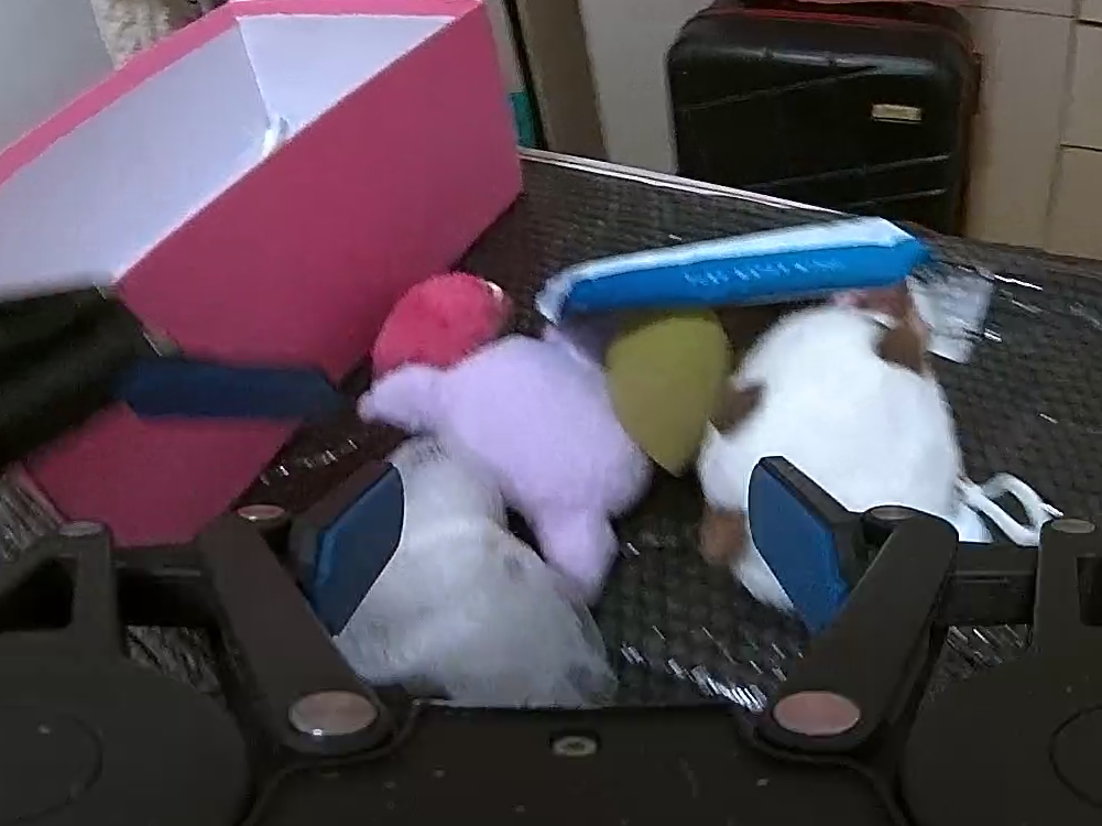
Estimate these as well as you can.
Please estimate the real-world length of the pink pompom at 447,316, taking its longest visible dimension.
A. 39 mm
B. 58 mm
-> B
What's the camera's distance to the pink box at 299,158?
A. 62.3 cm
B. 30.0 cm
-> B
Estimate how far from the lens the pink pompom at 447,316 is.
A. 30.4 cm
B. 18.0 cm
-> A
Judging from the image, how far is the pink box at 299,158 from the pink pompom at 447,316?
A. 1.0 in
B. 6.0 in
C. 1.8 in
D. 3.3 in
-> D
